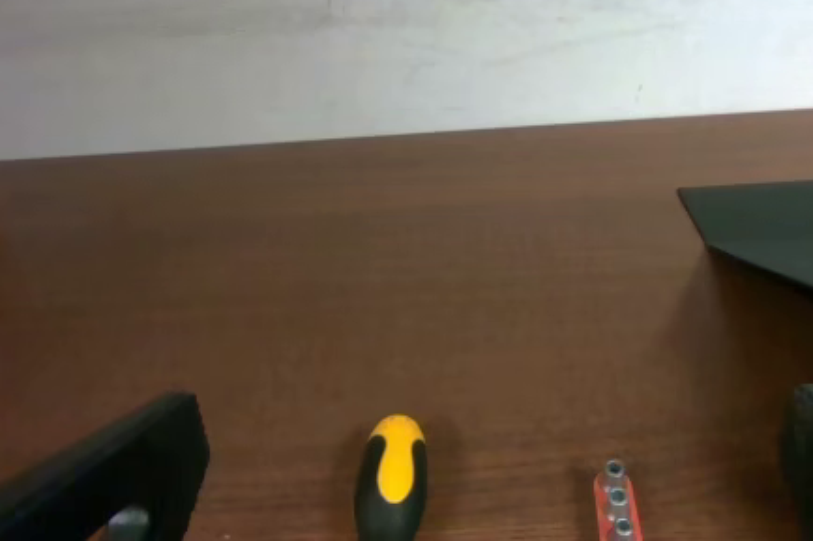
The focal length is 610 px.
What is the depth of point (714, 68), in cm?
60.0
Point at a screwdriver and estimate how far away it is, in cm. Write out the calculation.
Pixel: (392, 478)
Edge pixels: (358, 477), (426, 477)
Span in pixels = 426 − 358 = 68 px
Physical span ≈ 2.8 cm
Depth = focal length × physical span ÷ span in pixels = 610 × 2.8 ÷ 68 = 25.1 cm
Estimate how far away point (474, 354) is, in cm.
34.6
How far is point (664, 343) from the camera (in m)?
0.346
